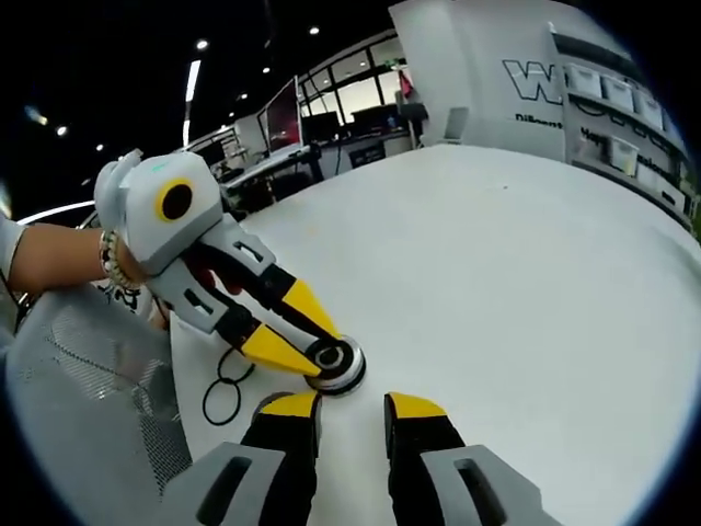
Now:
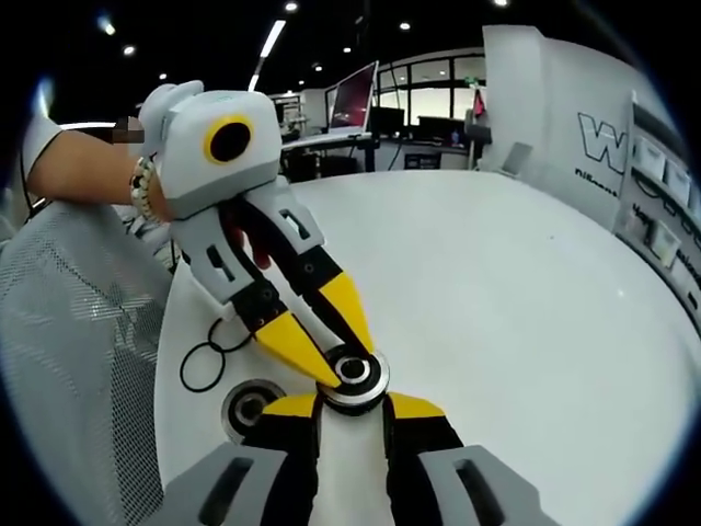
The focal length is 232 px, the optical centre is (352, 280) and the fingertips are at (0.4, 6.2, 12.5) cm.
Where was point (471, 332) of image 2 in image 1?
[443, 299]
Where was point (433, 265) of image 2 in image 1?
[394, 250]
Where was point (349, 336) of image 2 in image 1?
[318, 331]
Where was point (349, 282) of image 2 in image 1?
[305, 286]
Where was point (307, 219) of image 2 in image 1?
[257, 245]
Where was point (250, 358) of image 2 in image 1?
[258, 380]
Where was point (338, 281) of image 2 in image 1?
[296, 288]
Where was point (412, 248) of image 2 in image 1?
[372, 240]
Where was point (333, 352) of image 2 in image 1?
[311, 348]
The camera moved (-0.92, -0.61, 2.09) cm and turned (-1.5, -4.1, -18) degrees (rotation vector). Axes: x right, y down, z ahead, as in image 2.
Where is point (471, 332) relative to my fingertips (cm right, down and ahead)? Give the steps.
Match in image 1: (443, 299)
Lens distortion: too large to triangulate
Estimated depth ~ 16.4 cm
Right of the camera ~ 9.4 cm
Down from the camera ~ 4.1 cm
From the fingertips = (right, down, depth) - fingertips = (9.4, 4.1, 16.4) - (0.4, 6.2, 12.5) = (9.0, -2.1, 3.9) cm
Between the fingers? no
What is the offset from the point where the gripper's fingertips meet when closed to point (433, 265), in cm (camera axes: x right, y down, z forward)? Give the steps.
Match in image 1: (394, 250)
Lens distortion: too large to triangulate
Estimated depth ~ 23.7 cm
Right of the camera ~ 8.6 cm
Down from the camera ~ -1.6 cm
From the fingertips = (right, down, depth) - fingertips = (8.6, -1.6, 23.7) - (0.4, 6.2, 12.5) = (8.2, -7.8, 11.2) cm
Between the fingers? no
